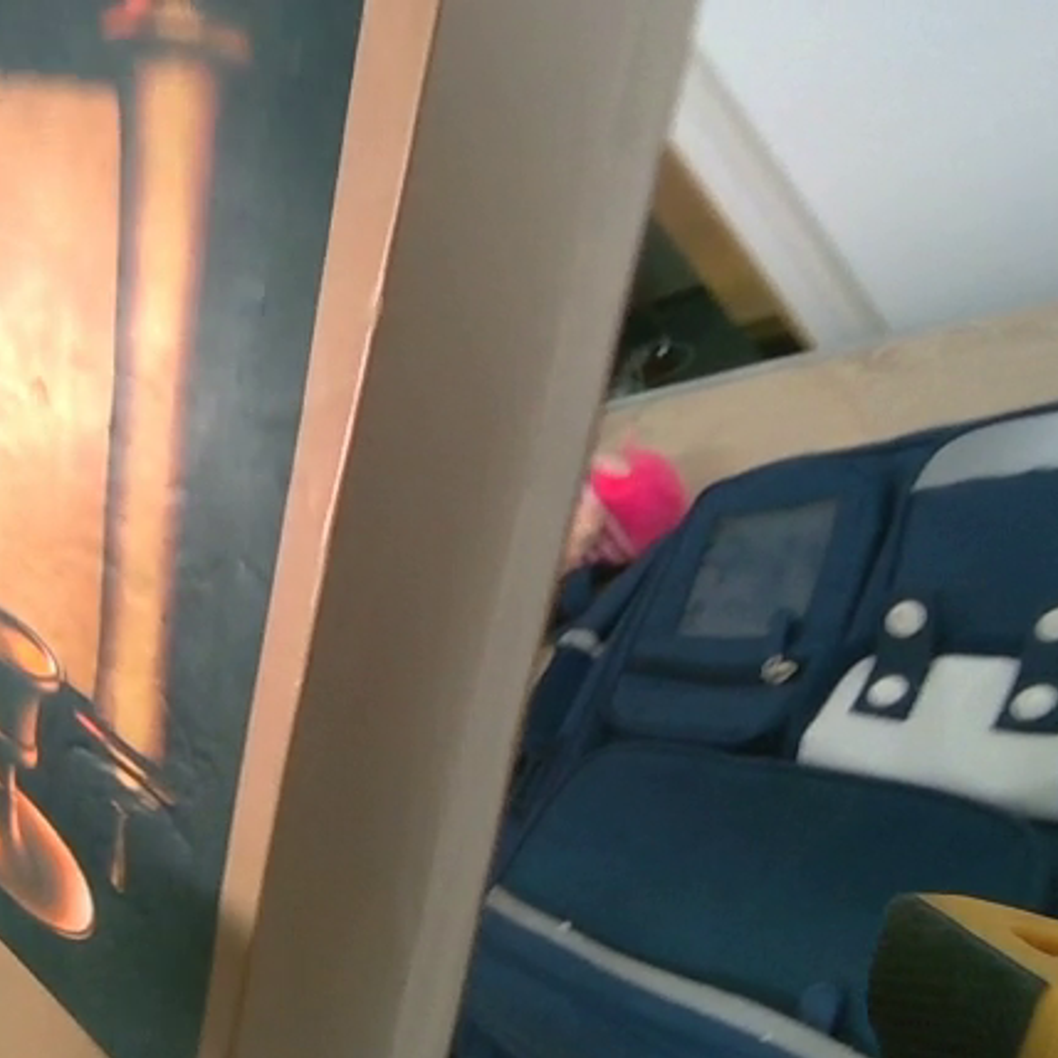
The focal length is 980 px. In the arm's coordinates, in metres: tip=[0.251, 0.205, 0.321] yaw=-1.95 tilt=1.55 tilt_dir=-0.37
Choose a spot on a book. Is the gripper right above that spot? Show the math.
Book: at (137, 352)
Where the gripper would land: (394, 938)
Error right in the image ≈ 0.018 m (measured in the arm's xy plane; from this camera angle, the point appears left of the landing spot)
Error up in the image ≈ 0.017 m
Image right, in the arm's axes = (cos(yaw), sin(yaw)) = (cos(-1.95), sin(-1.95)) = (-0.370, -0.929)
Image up, in the arm's axes = (-sin(yaw), cos(yaw)) = (0.929, -0.370)
Move = error right × image right + error up × image up = 0.018 × (-0.370, -0.929) + 0.017 × (0.929, -0.370) = (0.009, -0.023) m
Goal = tip + move = (0.251, 0.205) + (0.009, -0.023) = (0.260, 0.182) m
Distance to move = √(0.009² + (-0.023)²) = 0.025 m
Lined up (within 0.02 m)? 0.025 ≥ 0.02, so no
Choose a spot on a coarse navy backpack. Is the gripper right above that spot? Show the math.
Coarse navy backpack: at (891, 673)
Where the gripper would land: (394, 938)
Error right in the image ≈ 0.056 m
Error up in the image ≈ 0.278 m
Image right, in the arm's axes = (cos(yaw), sin(yaw)) = (cos(-1.95), sin(-1.95)) = (-0.370, -0.929)
Image up, in the arm's axes = (-sin(yaw), cos(yaw)) = (0.929, -0.370)
Move = error right × image right + error up × image up = 0.056 × (-0.370, -0.929) + 0.278 × (0.929, -0.370) = (0.238, -0.155) m
Goal = tip + move = (0.251, 0.205) + (0.238, -0.155) = (0.489, 0.050) m
Distance to move = √(0.238² + (-0.155)²) = 0.284 m
Lined up (within 0.02 m)? 0.284 ≥ 0.02, so no
